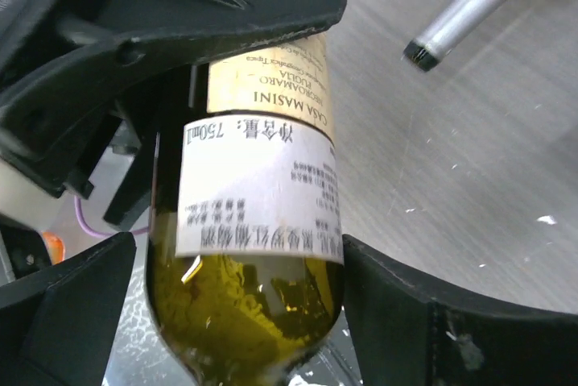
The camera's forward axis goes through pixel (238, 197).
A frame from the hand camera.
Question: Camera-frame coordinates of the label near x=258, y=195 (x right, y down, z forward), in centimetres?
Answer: (0.6, -0.1, 10.3)

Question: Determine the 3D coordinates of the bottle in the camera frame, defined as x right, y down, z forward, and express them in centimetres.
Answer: (0.2, 1.8, 9.9)

